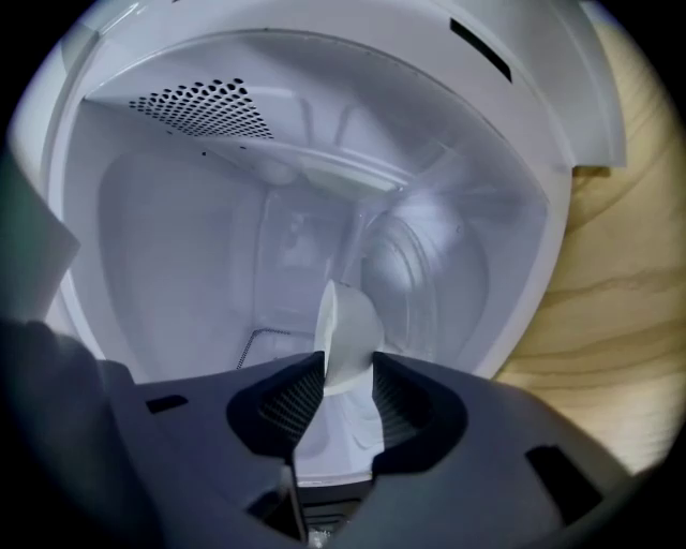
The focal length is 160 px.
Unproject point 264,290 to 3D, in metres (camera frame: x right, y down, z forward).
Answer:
(-0.167, 0.032, 0.308)

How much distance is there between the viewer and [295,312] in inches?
13.47

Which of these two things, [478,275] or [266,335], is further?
[266,335]

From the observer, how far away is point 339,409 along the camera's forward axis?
7.93 inches

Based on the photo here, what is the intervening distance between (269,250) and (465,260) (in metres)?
0.30

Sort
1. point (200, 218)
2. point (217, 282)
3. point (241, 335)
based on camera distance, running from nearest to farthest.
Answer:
point (200, 218) → point (217, 282) → point (241, 335)

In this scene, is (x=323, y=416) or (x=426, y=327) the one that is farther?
(x=323, y=416)

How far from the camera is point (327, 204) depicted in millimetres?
273

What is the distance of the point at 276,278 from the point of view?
30.7 cm

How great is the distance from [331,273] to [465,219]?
0.27 metres

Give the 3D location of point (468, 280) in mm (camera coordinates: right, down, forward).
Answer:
(69, 3, 78)

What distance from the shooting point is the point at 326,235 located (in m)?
0.30

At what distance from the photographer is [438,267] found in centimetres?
10.1

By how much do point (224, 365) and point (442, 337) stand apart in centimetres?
32.3

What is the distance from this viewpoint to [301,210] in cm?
27.3

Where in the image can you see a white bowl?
(345, 322)

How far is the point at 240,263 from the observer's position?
9.81 inches

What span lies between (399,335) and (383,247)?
9.6 centimetres
